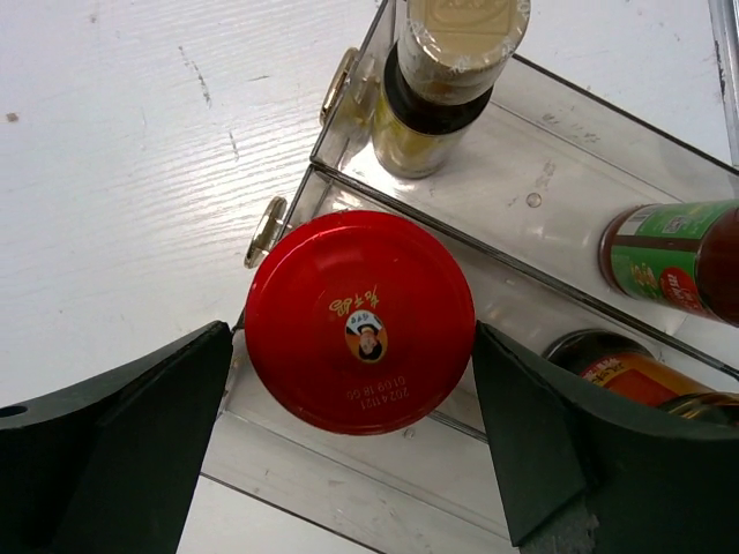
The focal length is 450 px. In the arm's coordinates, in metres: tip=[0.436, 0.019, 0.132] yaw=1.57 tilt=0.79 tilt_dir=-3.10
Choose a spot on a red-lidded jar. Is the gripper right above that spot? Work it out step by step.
Red-lidded jar: at (360, 322)
Where the gripper would land: (350, 334)
Gap right in the picture: about 0.004 m
Gap up in the picture: about 0.008 m
Picture right, in the arm's axes = (cos(yaw), sin(yaw)) = (cos(1.57), sin(1.57)) = (0.001, 1.000)
Picture up, in the arm's axes = (-sin(yaw), cos(yaw)) = (-1.000, 0.001)
Move = gap right * picture right + gap up * picture up = 0.004 * (0.001, 1.000) + 0.008 * (-1.000, 0.001) = (-0.008, 0.004) m
Target = tip + move = (0.436, 0.019) + (-0.008, 0.004) = (0.428, 0.023) m
Length of the move = sqrt((-0.008)^2 + 0.004^2) = 0.009 m
Lined up (within 0.02 m)? 0.009 < 0.02, so yes
